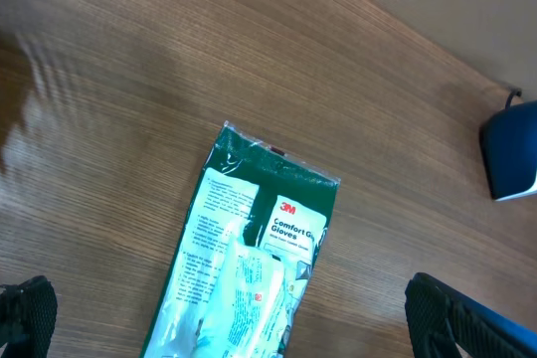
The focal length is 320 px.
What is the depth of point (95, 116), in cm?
27.9
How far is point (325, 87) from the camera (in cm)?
36.9
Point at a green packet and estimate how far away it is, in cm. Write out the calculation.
Location: (263, 200)
Endpoints: (180, 238), (307, 280)
Span in the image = sqrt((307 - 180)**2 + (280 - 238)**2) = 134 px
Actual span ~ 12.5 cm
Depth = focal length * actual span / span in the image = 320 * 12.5 / 134 = 29.9 cm
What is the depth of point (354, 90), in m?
0.383
